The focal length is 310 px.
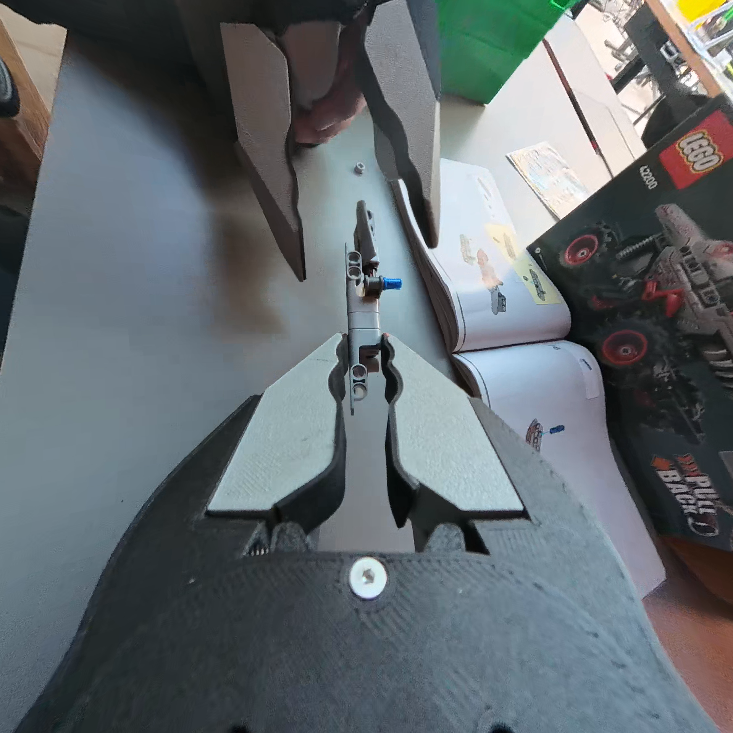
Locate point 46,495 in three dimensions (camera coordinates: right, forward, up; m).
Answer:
(-0.127, 0.122, -0.051)

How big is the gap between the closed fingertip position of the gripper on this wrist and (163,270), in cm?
11.8

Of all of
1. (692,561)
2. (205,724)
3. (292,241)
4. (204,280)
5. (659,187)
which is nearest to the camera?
(205,724)

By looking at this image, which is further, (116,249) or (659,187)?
(659,187)

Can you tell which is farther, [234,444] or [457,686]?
[234,444]

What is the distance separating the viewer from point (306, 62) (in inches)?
6.22

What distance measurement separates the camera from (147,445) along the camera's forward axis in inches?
5.50

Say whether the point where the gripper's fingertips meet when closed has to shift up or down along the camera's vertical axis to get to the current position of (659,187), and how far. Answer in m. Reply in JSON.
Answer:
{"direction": "up", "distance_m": 0.105}

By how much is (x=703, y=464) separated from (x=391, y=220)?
0.919 feet

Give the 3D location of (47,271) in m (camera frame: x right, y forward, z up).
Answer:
(-0.153, 0.148, 0.046)

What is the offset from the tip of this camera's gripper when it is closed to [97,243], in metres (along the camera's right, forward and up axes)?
(-0.140, 0.007, 0.050)

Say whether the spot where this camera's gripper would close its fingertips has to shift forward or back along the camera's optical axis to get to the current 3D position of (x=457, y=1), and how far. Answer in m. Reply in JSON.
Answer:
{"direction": "forward", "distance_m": 0.109}

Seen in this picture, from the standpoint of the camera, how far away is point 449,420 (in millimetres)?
87

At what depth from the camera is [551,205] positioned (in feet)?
1.143

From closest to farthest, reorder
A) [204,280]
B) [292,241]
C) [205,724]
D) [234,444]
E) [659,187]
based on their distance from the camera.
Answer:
[205,724], [234,444], [292,241], [204,280], [659,187]

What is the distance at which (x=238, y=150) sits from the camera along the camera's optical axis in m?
0.136

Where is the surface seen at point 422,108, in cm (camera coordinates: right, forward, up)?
(2.6, 14.4, 12.0)

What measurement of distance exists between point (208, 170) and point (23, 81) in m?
1.017

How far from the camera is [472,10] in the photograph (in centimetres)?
27.0

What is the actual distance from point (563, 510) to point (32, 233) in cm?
24.1

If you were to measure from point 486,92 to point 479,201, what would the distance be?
167 mm

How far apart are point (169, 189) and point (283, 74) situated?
10.0 centimetres

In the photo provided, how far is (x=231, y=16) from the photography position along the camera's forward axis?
0.124 meters

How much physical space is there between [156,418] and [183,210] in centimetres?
12.4

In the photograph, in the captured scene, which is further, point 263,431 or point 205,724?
point 263,431

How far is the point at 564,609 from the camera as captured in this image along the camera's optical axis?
4.7 centimetres

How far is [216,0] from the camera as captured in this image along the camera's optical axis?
0.121 meters
